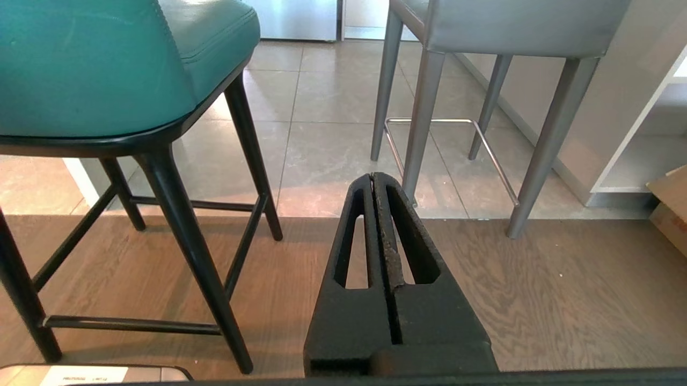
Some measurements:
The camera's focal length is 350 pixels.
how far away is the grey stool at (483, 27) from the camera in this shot 655 mm
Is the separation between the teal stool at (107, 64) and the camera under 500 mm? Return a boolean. True
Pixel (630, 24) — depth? 914 mm
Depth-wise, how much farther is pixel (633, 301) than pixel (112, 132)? 530 mm
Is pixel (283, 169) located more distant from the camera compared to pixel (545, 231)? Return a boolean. True
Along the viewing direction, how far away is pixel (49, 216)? 1001 mm
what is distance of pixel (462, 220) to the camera 1082 mm
